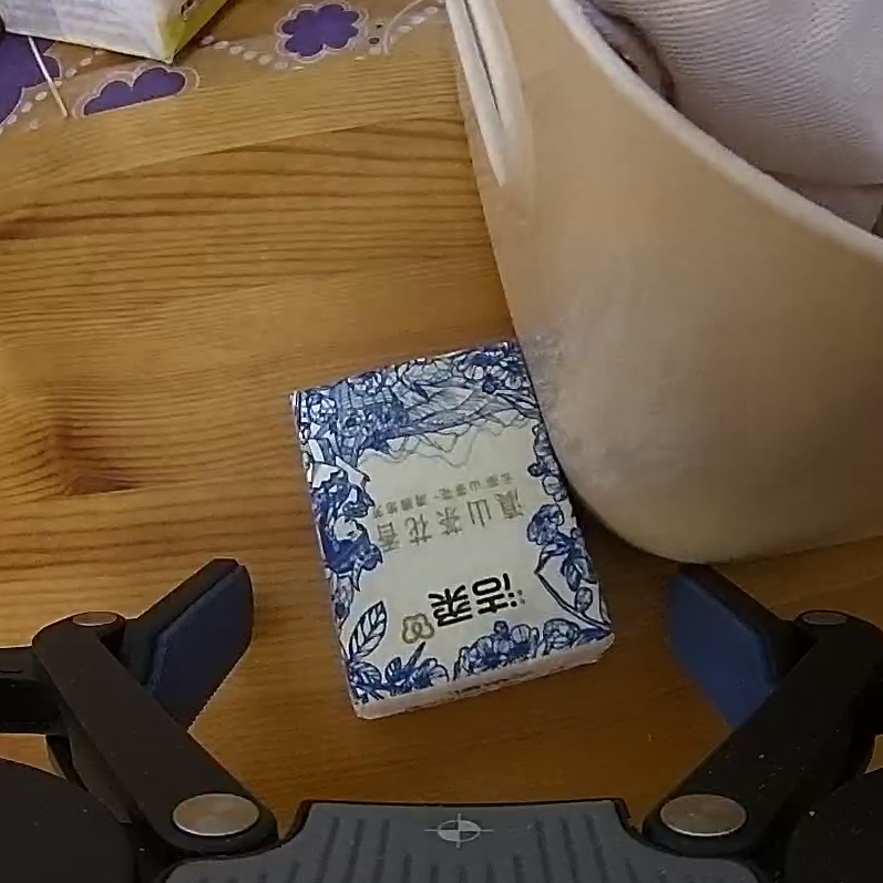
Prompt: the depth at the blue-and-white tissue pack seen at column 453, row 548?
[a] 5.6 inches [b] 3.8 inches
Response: [a] 5.6 inches

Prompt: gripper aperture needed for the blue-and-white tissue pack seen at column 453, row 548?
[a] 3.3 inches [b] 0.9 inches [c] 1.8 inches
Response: [c] 1.8 inches

